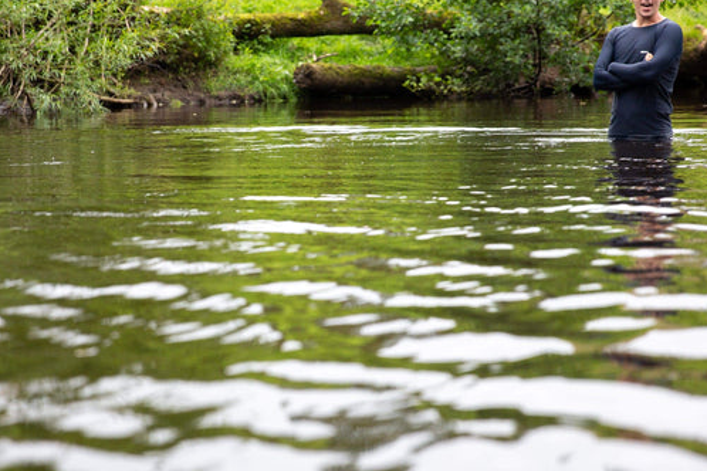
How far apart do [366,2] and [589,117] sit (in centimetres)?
1000

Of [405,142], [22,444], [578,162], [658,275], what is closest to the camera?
[22,444]

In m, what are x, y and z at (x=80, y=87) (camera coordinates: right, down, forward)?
(-5.81, -3.15, 21.12)

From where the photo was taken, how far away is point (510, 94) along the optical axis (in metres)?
27.3

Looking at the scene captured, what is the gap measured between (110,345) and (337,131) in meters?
12.2

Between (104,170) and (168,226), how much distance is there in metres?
3.71

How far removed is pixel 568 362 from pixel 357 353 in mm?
725

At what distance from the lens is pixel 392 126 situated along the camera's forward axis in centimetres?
1648

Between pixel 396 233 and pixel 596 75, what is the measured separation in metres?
5.09

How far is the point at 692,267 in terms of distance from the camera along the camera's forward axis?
4.96m

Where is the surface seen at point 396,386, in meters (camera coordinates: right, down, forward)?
(0.14, 0.48, 3.24)

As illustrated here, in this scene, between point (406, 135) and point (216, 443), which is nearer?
point (216, 443)

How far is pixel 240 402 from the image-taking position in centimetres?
308

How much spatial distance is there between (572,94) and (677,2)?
378 cm

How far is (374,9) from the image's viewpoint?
26026mm

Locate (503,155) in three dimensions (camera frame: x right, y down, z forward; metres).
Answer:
(1.66, -0.89, 11.22)

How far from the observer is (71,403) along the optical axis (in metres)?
3.01

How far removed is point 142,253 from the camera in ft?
17.6

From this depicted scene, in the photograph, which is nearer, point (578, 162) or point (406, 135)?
point (578, 162)

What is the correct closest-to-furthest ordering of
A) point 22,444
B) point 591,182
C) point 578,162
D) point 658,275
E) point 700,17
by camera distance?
1. point 22,444
2. point 658,275
3. point 591,182
4. point 578,162
5. point 700,17

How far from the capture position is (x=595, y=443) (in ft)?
9.08

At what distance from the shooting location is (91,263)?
5.09m

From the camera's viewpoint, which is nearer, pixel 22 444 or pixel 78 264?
pixel 22 444
